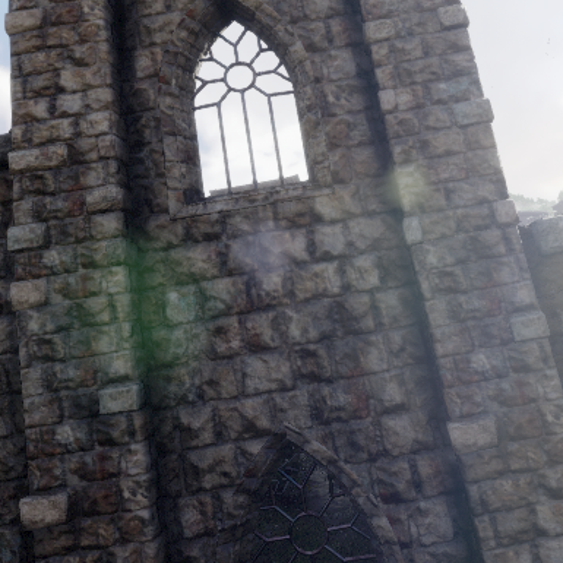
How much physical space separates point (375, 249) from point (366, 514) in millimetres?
3042

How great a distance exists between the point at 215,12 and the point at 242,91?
4.08 feet

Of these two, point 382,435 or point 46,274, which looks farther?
point 46,274

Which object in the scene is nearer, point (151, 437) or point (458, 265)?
point (458, 265)

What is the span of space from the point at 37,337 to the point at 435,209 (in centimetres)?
486

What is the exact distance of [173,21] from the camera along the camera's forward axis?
6.35m

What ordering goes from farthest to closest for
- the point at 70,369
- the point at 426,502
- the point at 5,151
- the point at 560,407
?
the point at 5,151, the point at 70,369, the point at 426,502, the point at 560,407

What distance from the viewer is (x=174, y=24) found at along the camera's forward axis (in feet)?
20.8

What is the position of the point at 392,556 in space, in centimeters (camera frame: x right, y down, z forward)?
(129, 303, 562)

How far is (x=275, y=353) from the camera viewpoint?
5875 mm

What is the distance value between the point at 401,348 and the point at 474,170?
7.68 feet

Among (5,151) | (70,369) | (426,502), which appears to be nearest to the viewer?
(426,502)

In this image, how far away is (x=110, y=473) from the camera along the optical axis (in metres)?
5.79

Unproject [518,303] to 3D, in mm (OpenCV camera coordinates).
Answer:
(2741, 250, 5169)

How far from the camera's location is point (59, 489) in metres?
5.88

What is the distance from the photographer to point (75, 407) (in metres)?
5.88

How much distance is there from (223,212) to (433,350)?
3088 millimetres

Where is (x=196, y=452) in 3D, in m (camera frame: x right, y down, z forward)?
(-0.92, 1.92, 5.95)

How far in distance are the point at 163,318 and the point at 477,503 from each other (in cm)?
414

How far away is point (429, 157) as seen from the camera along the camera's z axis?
5394mm

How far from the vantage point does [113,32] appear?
6349 mm

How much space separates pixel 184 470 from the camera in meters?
5.96

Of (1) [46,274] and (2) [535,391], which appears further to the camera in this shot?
(1) [46,274]
